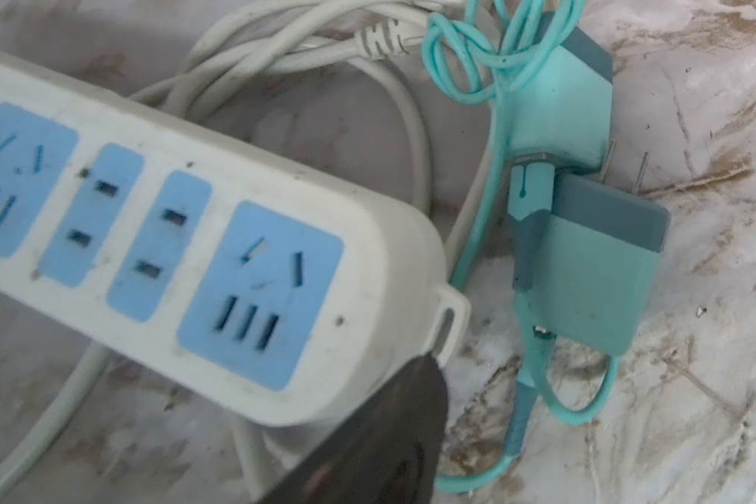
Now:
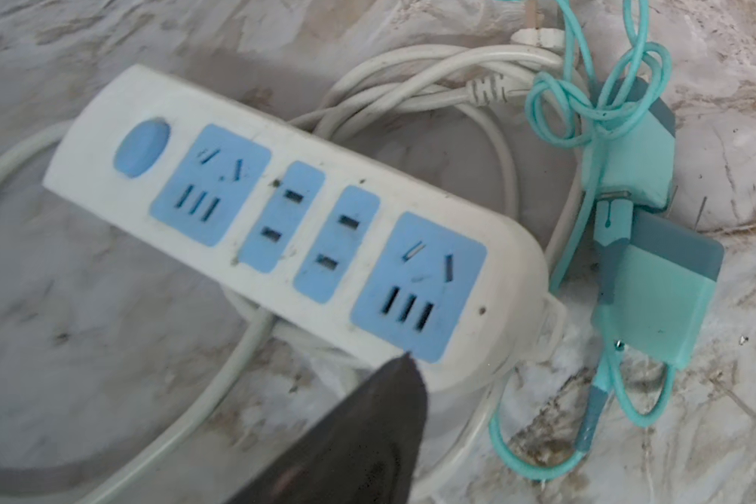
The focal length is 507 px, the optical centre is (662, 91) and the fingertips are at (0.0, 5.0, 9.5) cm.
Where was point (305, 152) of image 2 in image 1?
[121, 132]
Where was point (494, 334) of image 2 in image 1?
[356, 349]
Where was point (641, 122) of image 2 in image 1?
[549, 67]
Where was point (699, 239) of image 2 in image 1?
[638, 204]
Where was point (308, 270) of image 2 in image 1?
[125, 280]
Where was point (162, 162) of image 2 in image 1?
out of view
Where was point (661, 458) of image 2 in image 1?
[607, 451]
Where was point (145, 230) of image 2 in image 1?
out of view
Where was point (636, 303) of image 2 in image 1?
[563, 285]
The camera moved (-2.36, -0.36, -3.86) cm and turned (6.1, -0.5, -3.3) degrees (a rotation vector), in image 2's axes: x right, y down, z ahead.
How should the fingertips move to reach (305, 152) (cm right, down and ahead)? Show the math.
In image 1: (121, 132)
Lens distortion: small
Corrected for the turn = (121, 132) rotated by (-6.1, 0.5, 3.3) degrees = (121, 155)
Shift in x = 121 - 305 = -184 px
Pixels from centre = 121 - 662 = -541 px
Depth = (focal length * move right - pixels from centre * move ahead) / shift = (507 * (-2.36) - (-541) * (-3.86)) / (-184) = (-1196.52 - 2088.26) / (-184) = -3284.78 / (-184) = 17.9 cm
Right of the camera ~ -12.6 cm
Down from the camera ~ 2.0 cm
Offset = (right, down, depth) - fingertips = (-12.6, 2.0, 17.9) - (0.0, 5.0, 9.5) = (-12.6, -3.0, 8.4) cm
Would closing now pinch that exact spot? no
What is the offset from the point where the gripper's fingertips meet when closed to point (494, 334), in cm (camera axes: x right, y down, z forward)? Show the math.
In image 1: (356, 349)
Lens distortion: small
Corrected for the turn = (356, 349) rotated by (-6.1, 0.5, 3.3) degrees = (327, 400)
Shift in x = 327 - 494 = -167 px
Pixels from centre = 327 - 662 = -335 px
Depth = (focal length * move right - pixels from centre * move ahead) / shift = (507 * (-2.36) - (-335) * (-3.86)) / (-167) = (-1196.52 - 1293.1) / (-167) = -2489.62 / (-167) = 14.9 cm
Right of the camera ~ -5.0 cm
Down from the camera ~ 6.7 cm
Offset = (right, down, depth) - fingertips = (-5.0, 6.7, 14.9) - (0.0, 5.0, 9.5) = (-5.0, 1.7, 5.4) cm
Would closing now pinch that exact spot? no
